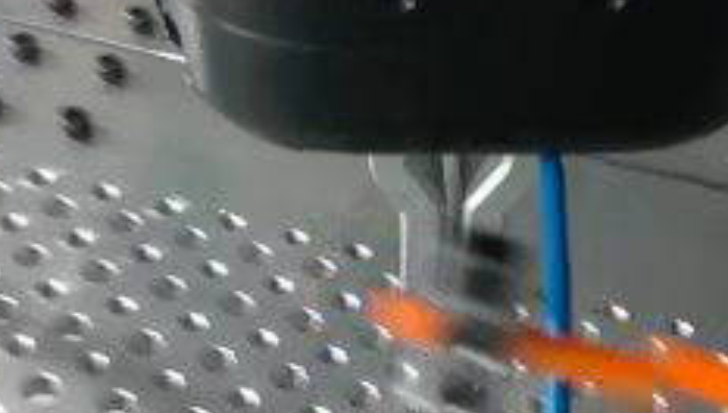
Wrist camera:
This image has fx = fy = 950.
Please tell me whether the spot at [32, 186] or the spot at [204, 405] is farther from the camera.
The spot at [32, 186].
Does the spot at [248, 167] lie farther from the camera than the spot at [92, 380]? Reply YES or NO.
YES.
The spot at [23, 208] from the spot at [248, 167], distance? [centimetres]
Around 7.0 centimeters.
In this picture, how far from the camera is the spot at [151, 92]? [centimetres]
Around 32.9 centimeters.
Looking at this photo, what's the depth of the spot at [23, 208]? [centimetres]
Around 28.6 centimeters.
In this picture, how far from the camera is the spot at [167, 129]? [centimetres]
Around 31.8 centimeters.
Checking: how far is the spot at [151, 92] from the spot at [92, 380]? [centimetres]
Around 11.7 centimeters.
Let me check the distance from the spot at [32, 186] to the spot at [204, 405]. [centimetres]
Around 9.5 centimeters.
